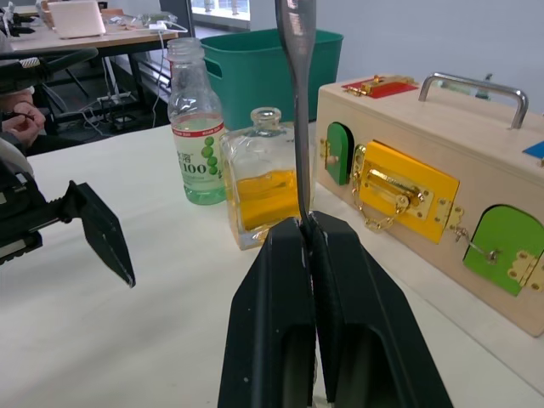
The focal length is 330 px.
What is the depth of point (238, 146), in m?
0.34
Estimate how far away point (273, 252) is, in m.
0.07
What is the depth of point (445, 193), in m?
0.30
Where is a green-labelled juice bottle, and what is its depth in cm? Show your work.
Pixel: (195, 116)
Endpoints: (182, 39), (210, 204)
Span in pixels = sqrt((210 - 182)^2 + (204 - 39)^2) = 167 px
True span ≈ 20.1 cm
Distance from the camera = focal length * true span / span in pixels = 330 * 20.1 / 167 = 39.7 cm
